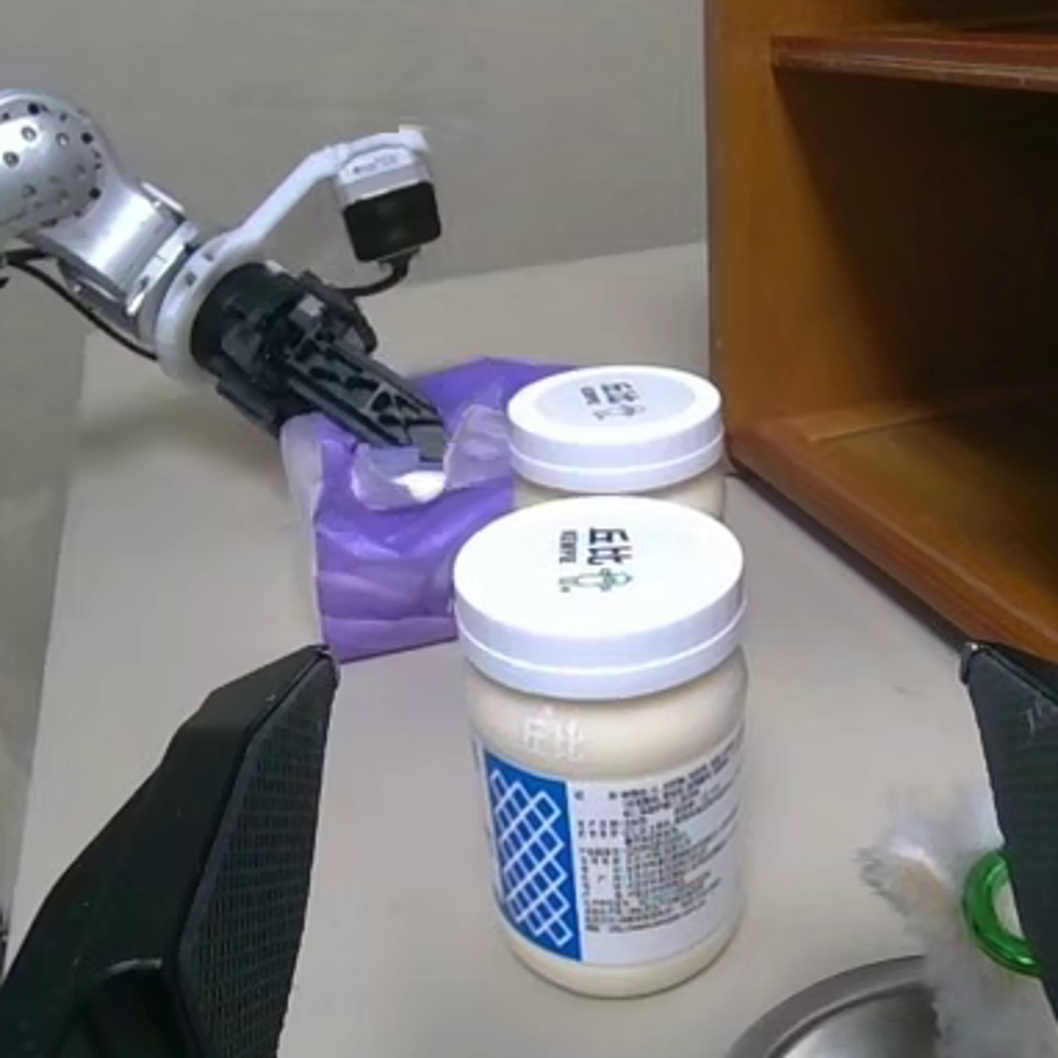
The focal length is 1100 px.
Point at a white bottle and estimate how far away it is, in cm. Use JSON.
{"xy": [596, 605], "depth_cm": 20.0}
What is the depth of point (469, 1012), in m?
0.24
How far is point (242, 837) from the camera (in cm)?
7.9
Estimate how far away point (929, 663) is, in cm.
33.6
